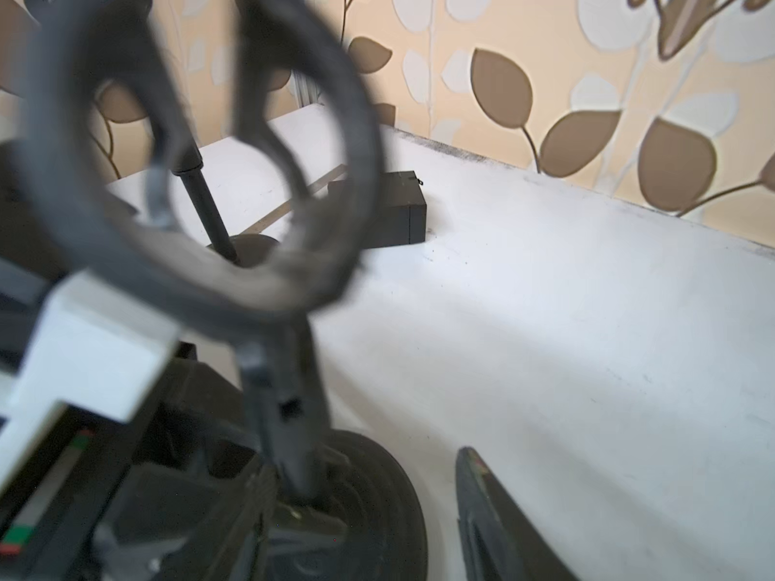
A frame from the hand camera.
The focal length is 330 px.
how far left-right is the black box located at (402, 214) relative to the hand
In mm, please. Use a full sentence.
Measured left/right from the fingertips, the black box located at (402, 214) sits 41mm to the right.
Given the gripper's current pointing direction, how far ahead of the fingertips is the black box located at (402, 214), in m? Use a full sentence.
For the fingertips to be even with the black box located at (402, 214), the arm must advance 0.264m.
